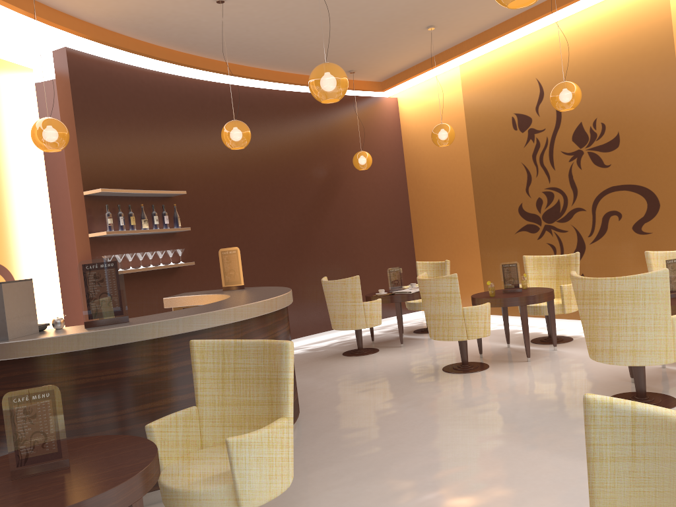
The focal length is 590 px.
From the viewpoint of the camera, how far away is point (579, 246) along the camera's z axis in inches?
291

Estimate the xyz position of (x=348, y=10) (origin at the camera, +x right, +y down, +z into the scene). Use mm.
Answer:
(114, -2710, 6521)

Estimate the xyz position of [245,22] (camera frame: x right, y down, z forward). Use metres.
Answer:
(-1.03, -2.58, 6.52)

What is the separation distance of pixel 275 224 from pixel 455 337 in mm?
3675

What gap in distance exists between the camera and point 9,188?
20.2 feet

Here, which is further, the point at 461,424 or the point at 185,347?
the point at 461,424

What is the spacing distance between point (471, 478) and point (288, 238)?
224 inches

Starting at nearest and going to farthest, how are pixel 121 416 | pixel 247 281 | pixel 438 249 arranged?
1. pixel 121 416
2. pixel 247 281
3. pixel 438 249

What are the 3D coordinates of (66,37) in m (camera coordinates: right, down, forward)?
(-2.82, -2.24, 6.08)

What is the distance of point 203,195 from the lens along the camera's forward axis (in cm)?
766

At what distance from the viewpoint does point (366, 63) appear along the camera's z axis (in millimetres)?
8557

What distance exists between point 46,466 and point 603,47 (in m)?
7.02

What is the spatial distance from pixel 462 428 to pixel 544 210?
4.38 metres

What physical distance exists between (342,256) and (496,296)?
3.44 meters

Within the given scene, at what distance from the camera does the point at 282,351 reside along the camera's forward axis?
8.87ft

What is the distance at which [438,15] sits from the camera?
6.99 meters

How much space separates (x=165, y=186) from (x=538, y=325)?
5267mm

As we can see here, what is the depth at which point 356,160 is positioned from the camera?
8.80 m

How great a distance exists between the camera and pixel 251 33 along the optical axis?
6.88 meters

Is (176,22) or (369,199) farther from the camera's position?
(369,199)

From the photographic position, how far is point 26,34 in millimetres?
5884

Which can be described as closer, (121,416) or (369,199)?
(121,416)

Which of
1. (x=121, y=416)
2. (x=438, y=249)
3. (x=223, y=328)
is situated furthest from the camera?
(x=438, y=249)
